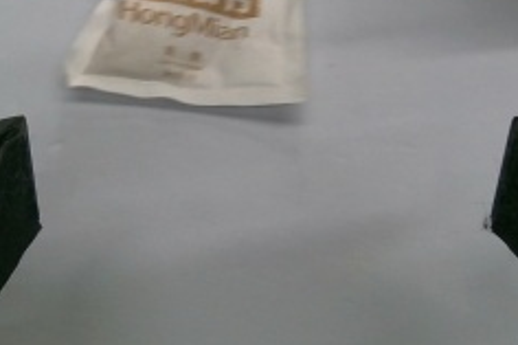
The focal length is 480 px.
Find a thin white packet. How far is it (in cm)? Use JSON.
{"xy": [194, 42], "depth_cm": 13.6}
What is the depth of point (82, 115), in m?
0.132
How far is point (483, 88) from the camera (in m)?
0.139
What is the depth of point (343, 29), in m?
0.149
